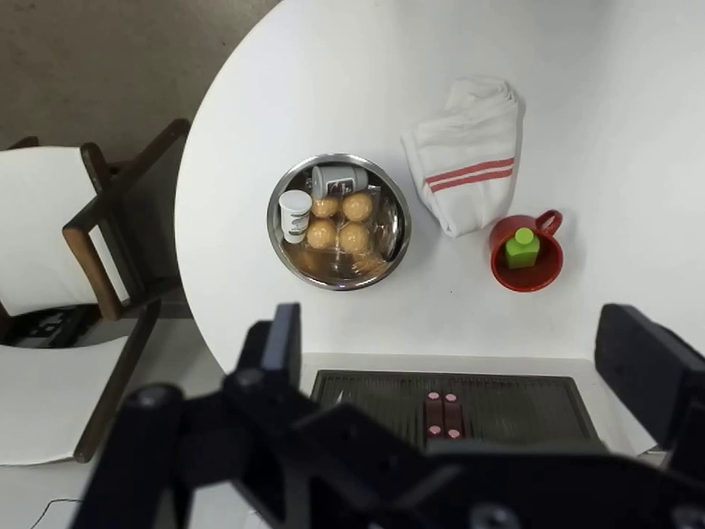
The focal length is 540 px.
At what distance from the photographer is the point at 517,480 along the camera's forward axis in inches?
3.53

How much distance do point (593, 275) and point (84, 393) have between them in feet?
3.871

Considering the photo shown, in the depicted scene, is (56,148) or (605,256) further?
(56,148)

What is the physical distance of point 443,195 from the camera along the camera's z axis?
736 millimetres

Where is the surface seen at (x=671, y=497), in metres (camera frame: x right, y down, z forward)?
(0.045, 0.033, 0.076)

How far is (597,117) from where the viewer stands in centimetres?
71.1

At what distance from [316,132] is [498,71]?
259 mm

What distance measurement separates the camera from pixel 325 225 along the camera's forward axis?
780 mm

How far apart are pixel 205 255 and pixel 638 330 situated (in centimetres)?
80.1

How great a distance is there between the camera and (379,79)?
0.731 metres

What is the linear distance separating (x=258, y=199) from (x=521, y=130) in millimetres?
393

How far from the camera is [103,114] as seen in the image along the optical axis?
5.356 feet

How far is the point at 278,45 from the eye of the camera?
0.733 metres

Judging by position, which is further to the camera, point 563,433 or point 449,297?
point 449,297

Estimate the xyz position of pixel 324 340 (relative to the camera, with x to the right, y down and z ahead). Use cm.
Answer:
(-4.7, 12.9, 90.9)

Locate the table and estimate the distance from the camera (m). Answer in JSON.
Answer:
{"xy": [653, 170], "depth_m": 0.728}

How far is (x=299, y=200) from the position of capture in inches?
29.35

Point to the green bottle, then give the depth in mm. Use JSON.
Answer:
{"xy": [523, 254], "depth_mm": 730}

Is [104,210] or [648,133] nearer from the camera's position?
[648,133]
